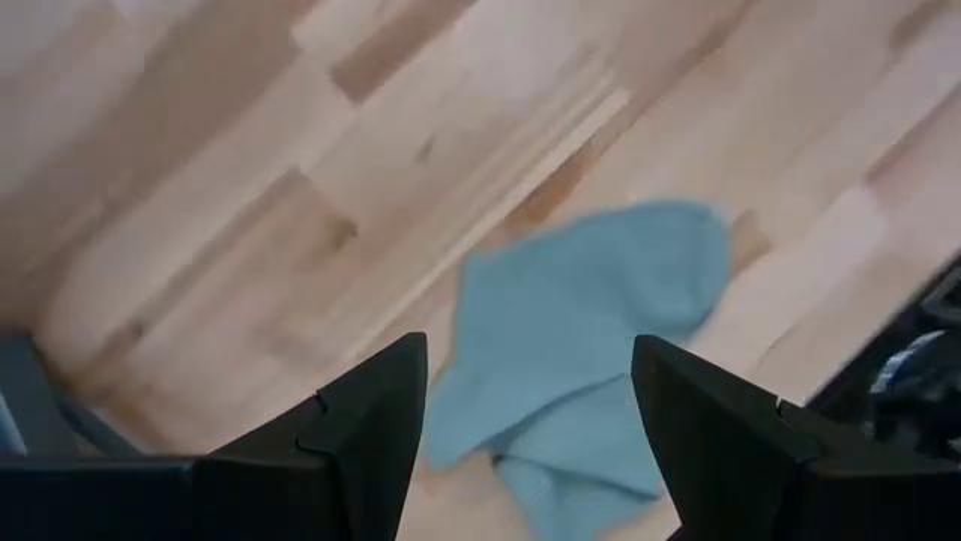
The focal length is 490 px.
Prompt: Tell me how much farther the gripper must advance to line up with the grey-blue cloth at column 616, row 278. Answer in a sentence.
Response: The grey-blue cloth lies ahead of the gripper tips, along the gripper axis, by 16.1 cm.

Prompt: If I wanted my jaws lined up with the grey-blue cloth, how far would I slide sideways? Answer in a sentence.
Response: The side offset from the fingertips to the grey-blue cloth works out to 6.4 cm right.

